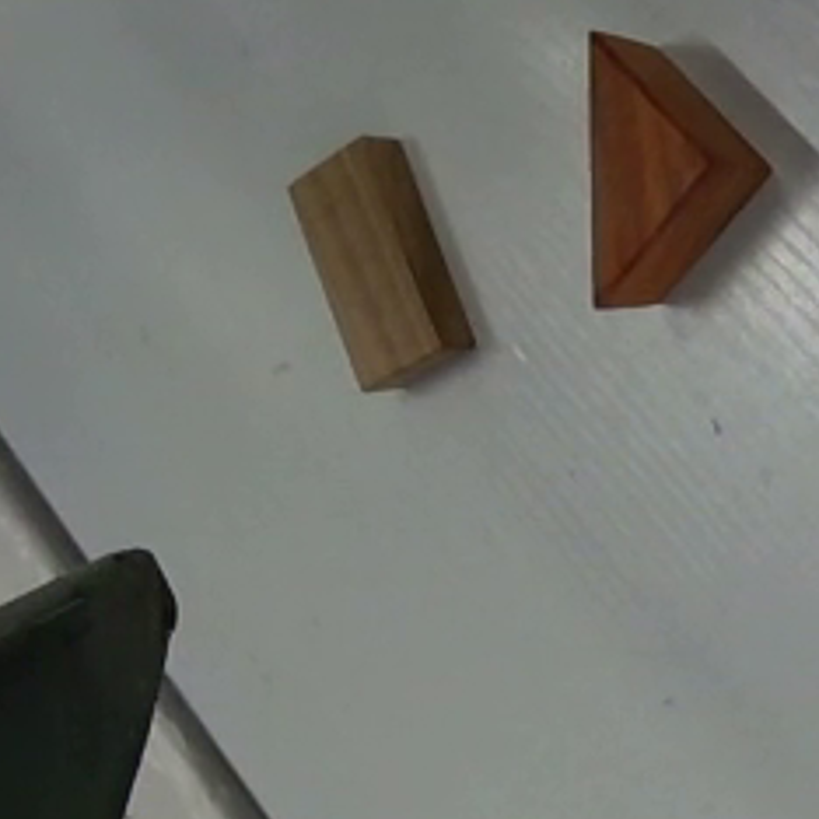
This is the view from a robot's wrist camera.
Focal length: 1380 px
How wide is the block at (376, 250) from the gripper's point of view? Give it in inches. 1.2 in
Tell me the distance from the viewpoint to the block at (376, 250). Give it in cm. 34.9 cm
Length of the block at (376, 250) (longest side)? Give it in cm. 6.1 cm
